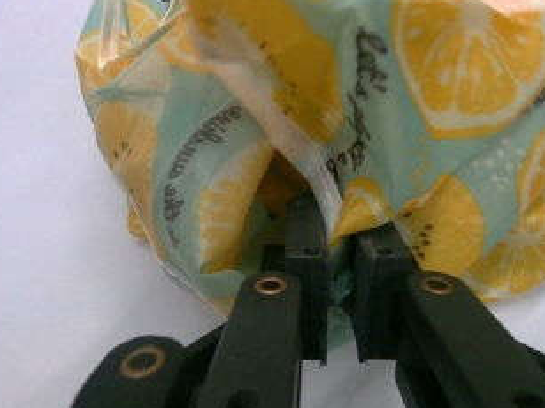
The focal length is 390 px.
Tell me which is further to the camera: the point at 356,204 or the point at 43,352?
the point at 43,352

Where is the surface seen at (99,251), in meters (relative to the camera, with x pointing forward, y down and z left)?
(0.152, 0.019, 0.067)

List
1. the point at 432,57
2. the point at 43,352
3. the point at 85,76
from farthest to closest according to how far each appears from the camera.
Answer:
the point at 43,352, the point at 85,76, the point at 432,57

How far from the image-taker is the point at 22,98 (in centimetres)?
20.5

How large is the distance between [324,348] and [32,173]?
6.27 inches

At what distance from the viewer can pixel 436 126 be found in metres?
0.078

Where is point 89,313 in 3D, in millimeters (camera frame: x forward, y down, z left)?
(140, 39, 65)

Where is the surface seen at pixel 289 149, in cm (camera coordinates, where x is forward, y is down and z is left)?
(8.4, -1.2, -0.4)

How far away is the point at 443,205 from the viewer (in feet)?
0.286

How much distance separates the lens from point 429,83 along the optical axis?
0.075 meters

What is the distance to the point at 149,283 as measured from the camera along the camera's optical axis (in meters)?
0.143

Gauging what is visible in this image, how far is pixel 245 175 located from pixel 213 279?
24mm

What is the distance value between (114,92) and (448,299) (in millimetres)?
88

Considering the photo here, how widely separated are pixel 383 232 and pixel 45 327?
0.124 meters

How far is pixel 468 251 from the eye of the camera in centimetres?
8.9

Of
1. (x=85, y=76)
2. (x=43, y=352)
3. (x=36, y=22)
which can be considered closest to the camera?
(x=85, y=76)

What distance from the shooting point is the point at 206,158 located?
8.5cm

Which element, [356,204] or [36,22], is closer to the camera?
[356,204]

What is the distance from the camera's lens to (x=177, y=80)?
0.288 ft

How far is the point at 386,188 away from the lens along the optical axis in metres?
0.081

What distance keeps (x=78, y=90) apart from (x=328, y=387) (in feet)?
0.608
